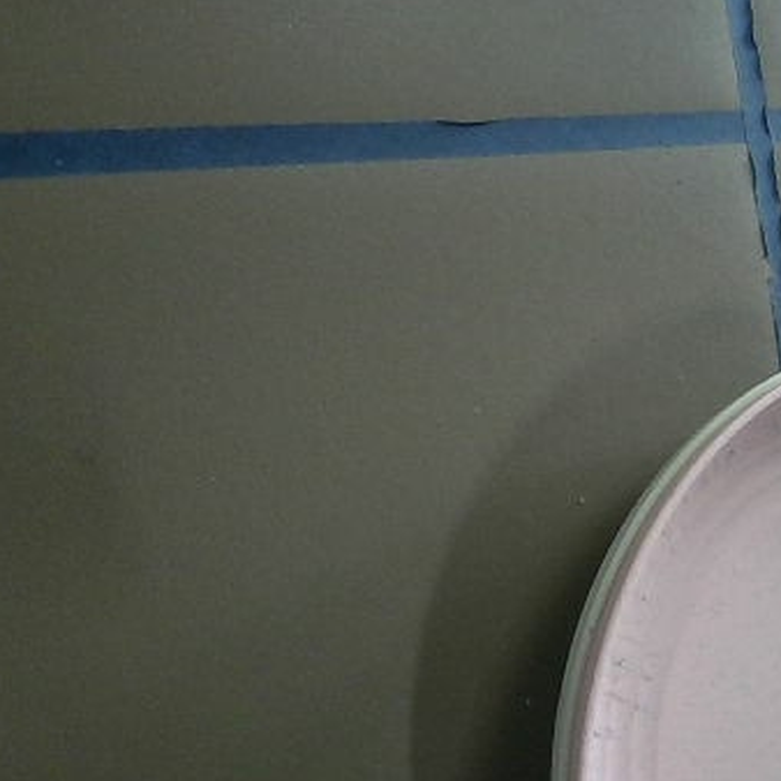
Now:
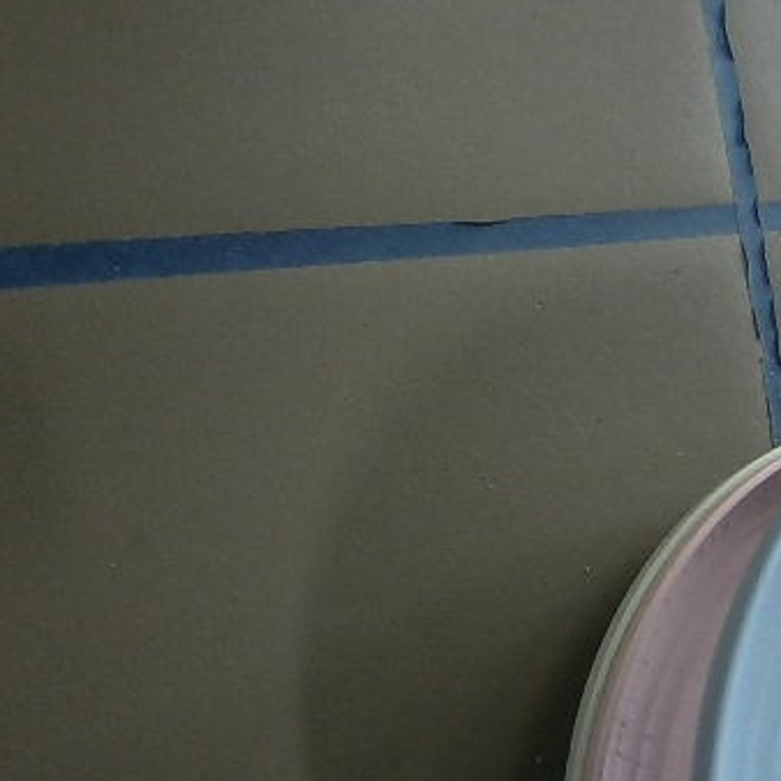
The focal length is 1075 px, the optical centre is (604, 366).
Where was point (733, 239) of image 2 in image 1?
[740, 148]
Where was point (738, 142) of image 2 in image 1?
[746, 43]
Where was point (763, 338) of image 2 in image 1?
[772, 256]
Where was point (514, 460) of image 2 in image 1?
[502, 382]
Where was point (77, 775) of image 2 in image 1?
[23, 714]
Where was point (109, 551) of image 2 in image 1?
[55, 472]
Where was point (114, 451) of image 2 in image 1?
[59, 364]
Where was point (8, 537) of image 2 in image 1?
out of view
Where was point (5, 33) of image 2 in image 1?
out of view
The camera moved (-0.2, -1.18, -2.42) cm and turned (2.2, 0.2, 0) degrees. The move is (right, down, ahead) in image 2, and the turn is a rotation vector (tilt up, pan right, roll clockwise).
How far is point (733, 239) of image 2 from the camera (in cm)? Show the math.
In image 1: (740, 148)
Lens distortion: small
Corrected for the turn = (740, 148) rotated by (-2.2, -0.2, 0) degrees = (735, 191)
Disparity in y = 191 − 239 = -48 px
Pixels from centre = 191 − 366 = -175 px
Depth = (focal length × move down − pixels from centre × move ahead) ÷ disparity = (1075 × (-1.18) − (-175) × (-2.42)) ÷ (-48) = (-1268.5 − 423.5) ÷ (-48) = -1692 ÷ (-48) = 35.2 cm
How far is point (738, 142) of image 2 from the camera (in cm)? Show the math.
In image 1: (746, 43)
Lens distortion: small
Corrected for the turn = (746, 43) rotated by (-2.2, -0.2, 0) degrees = (741, 88)
Disparity in y = 88 − 142 = -54 px
Pixels from centre = 88 − 366 = -278 px
Depth = (focal length × move down − pixels from centre × move ahead) ÷ disparity = (1075 × (-1.18) − (-278) × (-2.42)) ÷ (-54) = (-1268.5 − 672.76) ÷ (-54) = -1941.26 ÷ (-54) = 35.9 cm
